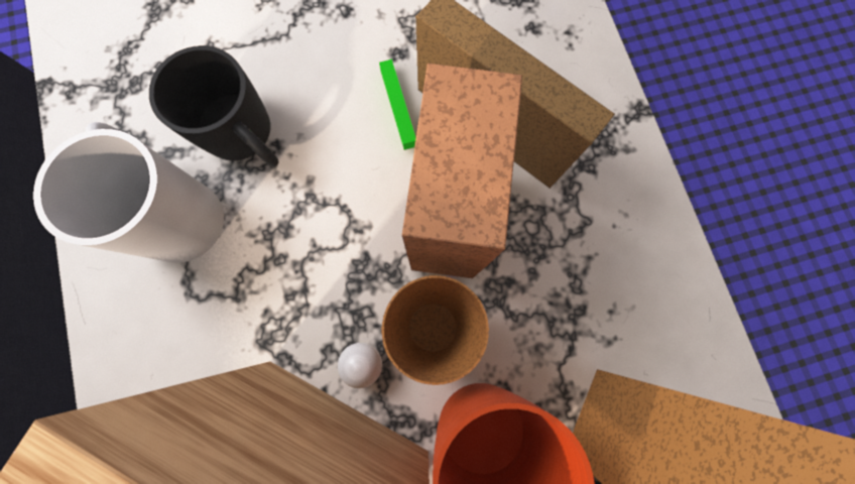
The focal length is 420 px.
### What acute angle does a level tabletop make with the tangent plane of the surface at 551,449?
approximately 87°

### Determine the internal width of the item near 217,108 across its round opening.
approximately 69 mm

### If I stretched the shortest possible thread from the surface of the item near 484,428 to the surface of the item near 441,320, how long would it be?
approximately 15 mm

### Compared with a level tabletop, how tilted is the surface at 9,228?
approximately 90°

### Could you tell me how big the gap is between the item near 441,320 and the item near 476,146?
approximately 12 mm

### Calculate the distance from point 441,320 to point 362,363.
approximately 78 mm

